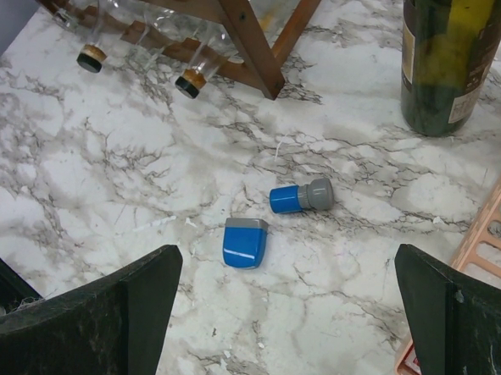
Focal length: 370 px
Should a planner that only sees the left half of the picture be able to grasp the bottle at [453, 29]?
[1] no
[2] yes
1

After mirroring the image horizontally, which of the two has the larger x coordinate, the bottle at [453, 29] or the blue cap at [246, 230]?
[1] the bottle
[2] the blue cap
2

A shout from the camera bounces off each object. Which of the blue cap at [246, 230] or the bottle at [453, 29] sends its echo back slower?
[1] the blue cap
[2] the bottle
1

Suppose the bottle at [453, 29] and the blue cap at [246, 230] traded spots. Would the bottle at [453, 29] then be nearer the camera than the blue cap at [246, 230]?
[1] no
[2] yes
1

